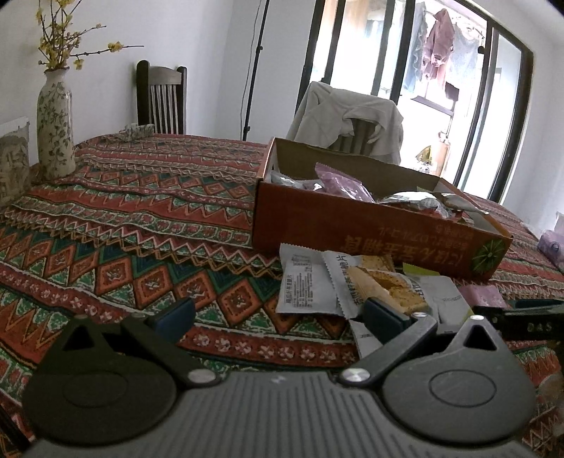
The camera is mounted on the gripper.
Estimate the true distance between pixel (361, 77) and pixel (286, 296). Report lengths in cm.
216.4 centimeters
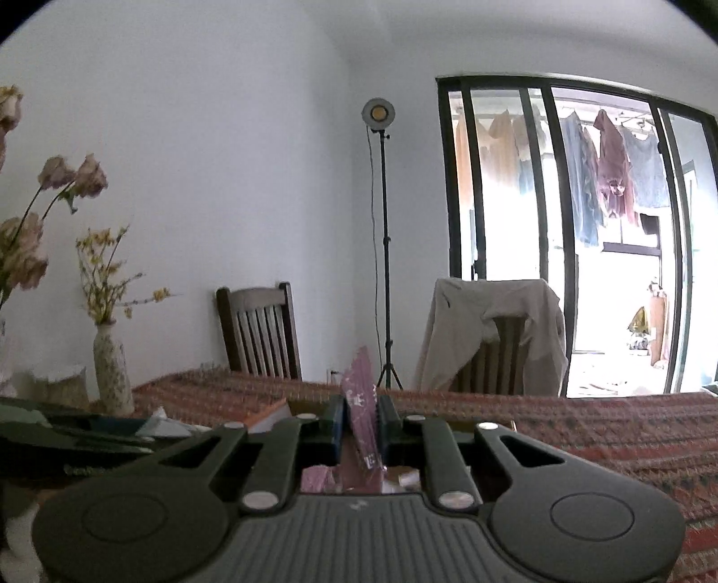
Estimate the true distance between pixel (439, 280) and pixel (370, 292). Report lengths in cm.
84.4 centimeters
